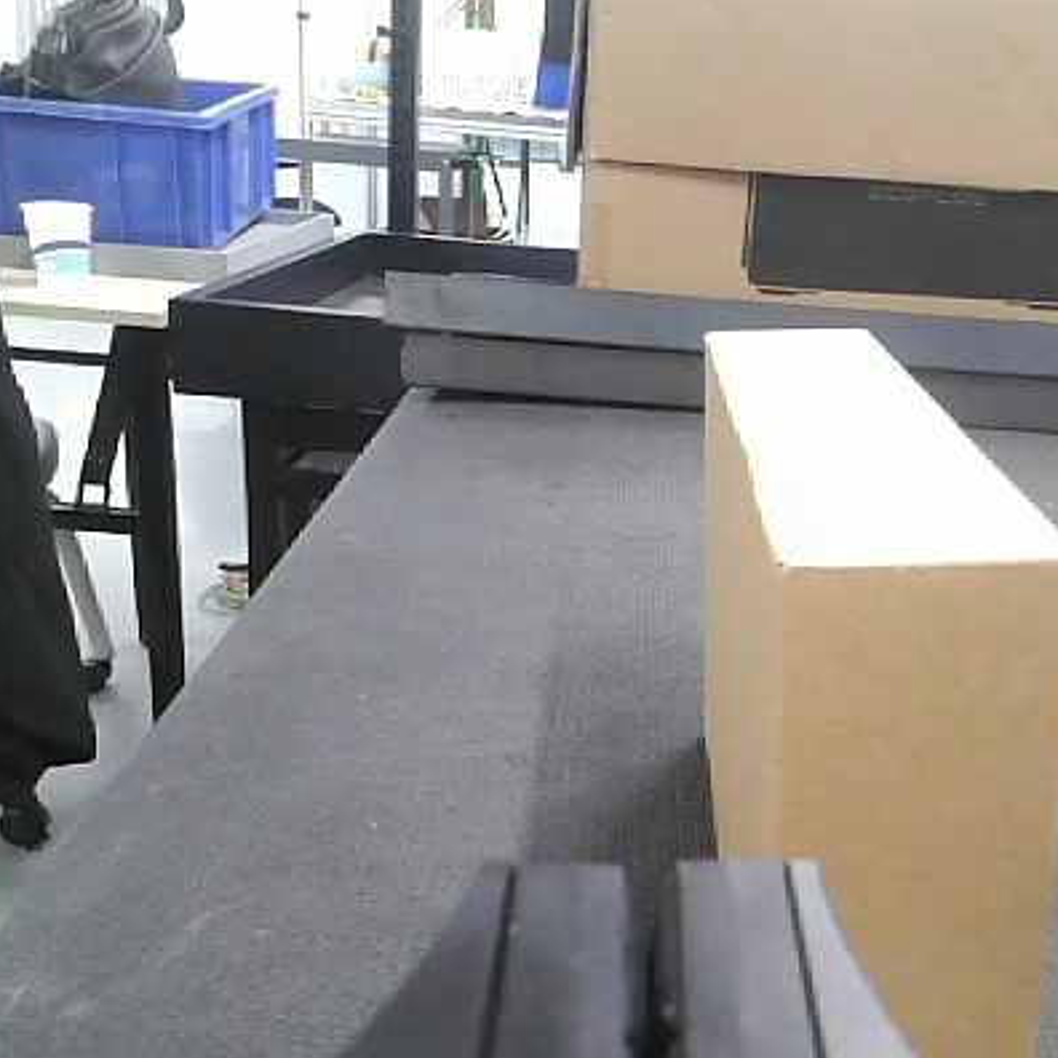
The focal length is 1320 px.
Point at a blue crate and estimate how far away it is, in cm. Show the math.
Location: (177, 177)
Opposite edges: (103, 240), (106, 106)
Size in the image = √((106 − 103)² + (240 − 106)²) = 134 px
Real size ≈ 14.9 cm
Distance from the camera = focal length × real size ÷ size in the image = 1320 × 14.9 ÷ 134 = 146.8 cm
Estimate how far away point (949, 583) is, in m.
0.226
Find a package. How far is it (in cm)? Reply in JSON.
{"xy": [877, 148], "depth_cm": 89.8}
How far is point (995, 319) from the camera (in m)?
0.948
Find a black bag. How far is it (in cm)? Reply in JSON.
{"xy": [105, 54], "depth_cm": 152.9}
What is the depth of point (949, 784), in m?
0.238
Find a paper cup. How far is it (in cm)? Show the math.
Location: (57, 223)
Opposite edges: (56, 201), (56, 271)
Size in the image = 271 − 201 = 70 px
Real size ≈ 7.4 cm
Distance from the camera = focal length × real size ÷ size in the image = 1320 × 7.4 ÷ 70 = 139.5 cm
